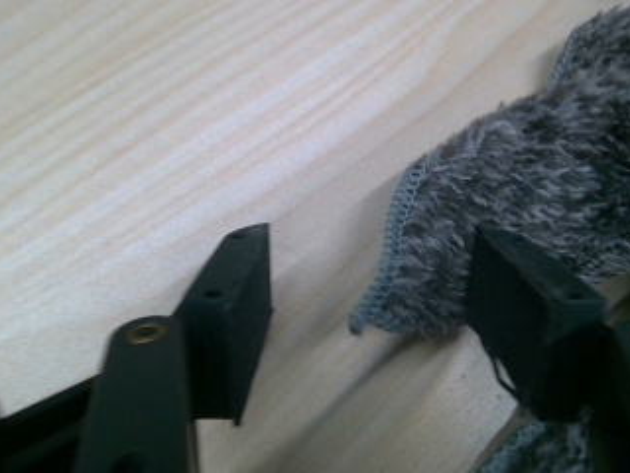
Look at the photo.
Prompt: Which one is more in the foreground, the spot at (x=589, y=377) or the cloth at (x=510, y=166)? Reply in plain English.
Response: Out of the spot at (x=589, y=377) and the cloth at (x=510, y=166), closest to the camera is the spot at (x=589, y=377).

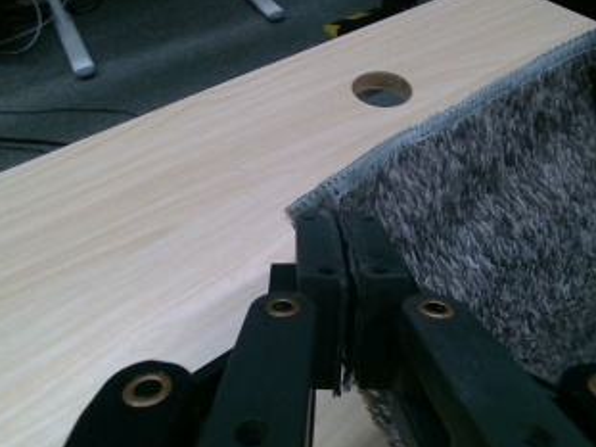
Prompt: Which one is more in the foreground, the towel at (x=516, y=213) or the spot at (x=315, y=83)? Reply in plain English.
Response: Out of the towel at (x=516, y=213) and the spot at (x=315, y=83), closest to the camera is the towel at (x=516, y=213).

